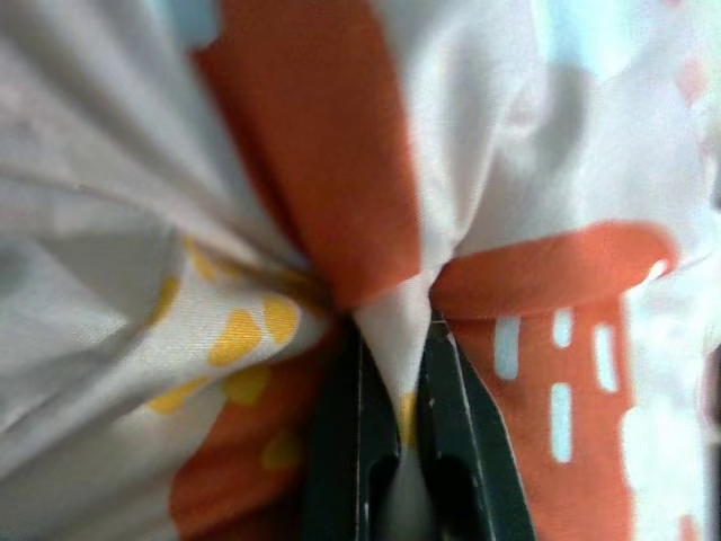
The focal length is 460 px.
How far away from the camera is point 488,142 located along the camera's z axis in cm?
7.6

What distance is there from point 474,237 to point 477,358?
24 mm

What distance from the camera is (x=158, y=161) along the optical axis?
0.07 metres

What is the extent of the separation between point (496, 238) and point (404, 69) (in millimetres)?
36

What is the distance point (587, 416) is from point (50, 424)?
9.9cm

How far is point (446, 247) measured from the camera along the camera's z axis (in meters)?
0.08

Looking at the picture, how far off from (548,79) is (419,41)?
0.04 meters

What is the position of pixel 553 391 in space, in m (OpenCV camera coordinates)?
(0.039, 0.025, 0.093)

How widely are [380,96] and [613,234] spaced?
0.06m

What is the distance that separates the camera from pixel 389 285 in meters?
0.08

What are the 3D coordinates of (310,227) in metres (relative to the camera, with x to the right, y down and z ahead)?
(-0.009, -0.007, 0.076)

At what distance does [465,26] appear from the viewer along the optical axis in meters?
0.07

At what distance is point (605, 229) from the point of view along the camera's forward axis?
0.10 metres

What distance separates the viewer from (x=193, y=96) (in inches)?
2.73

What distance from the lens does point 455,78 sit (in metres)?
0.07

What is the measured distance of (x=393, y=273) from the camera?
0.07 m

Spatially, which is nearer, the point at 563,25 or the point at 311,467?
the point at 311,467

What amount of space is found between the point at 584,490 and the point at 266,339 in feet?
0.24

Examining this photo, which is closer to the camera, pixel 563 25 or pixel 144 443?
pixel 144 443

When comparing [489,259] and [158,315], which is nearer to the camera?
[158,315]

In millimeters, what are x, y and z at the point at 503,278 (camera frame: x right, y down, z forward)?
(26, 1, 87)
